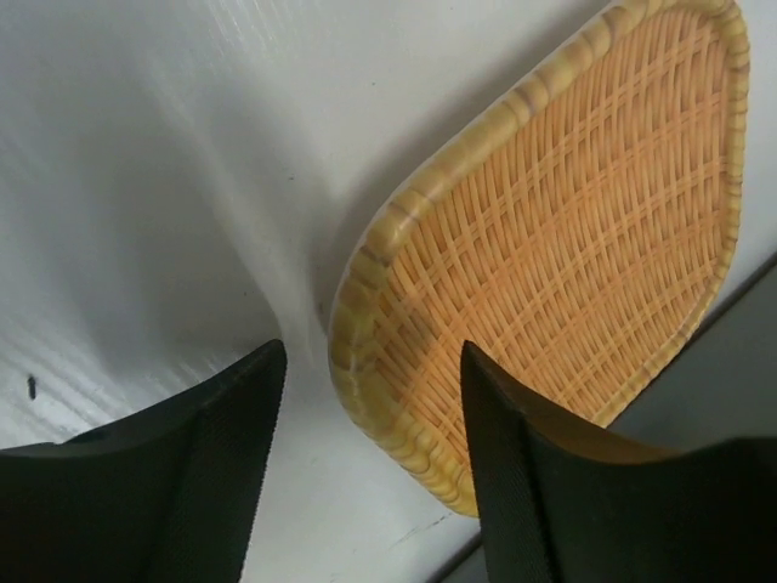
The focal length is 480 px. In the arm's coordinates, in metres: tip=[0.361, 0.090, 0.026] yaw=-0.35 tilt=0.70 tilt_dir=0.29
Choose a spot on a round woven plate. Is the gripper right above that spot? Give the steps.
Round woven plate: pixel (562, 239)
Where the gripper would land: (369, 349)
Error right in the picture ≈ 0.092 m
Error up in the picture ≈ 0.017 m
Picture right, in the arm's axes = (cos(yaw), sin(yaw)) = (cos(-0.35), sin(-0.35)) = (0.939, -0.343)
Picture up, in the arm's axes = (-sin(yaw), cos(yaw)) = (0.343, 0.939)
Move = error right × picture right + error up × picture up = 0.092 × (0.939, -0.343) + 0.017 × (0.343, 0.939) = (0.092, -0.016) m
Goal = tip + move = (0.361, 0.090) + (0.092, -0.016) = (0.453, 0.074) m
Distance to move = √(0.092² + (-0.016)²) = 0.093 m
Lined up (within 0.02 m)? 0.093 ≥ 0.02, so no
